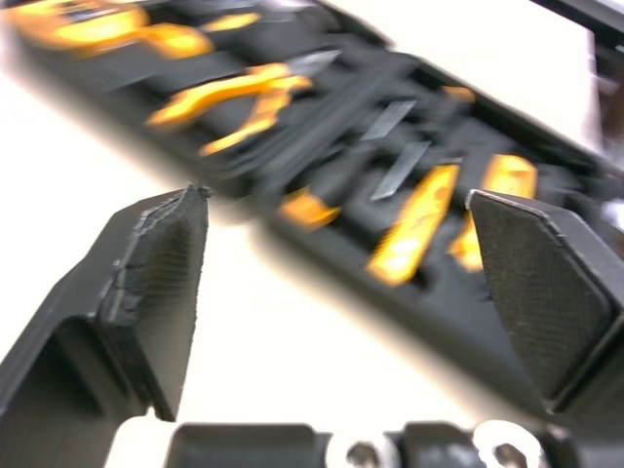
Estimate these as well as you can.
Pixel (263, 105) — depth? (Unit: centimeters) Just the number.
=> 24.2
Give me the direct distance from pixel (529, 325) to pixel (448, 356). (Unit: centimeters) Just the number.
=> 12.1
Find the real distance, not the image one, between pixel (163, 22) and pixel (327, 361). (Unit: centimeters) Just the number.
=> 25.3
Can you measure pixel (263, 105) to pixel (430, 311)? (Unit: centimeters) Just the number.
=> 15.8
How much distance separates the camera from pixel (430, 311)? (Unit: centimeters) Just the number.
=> 18.4
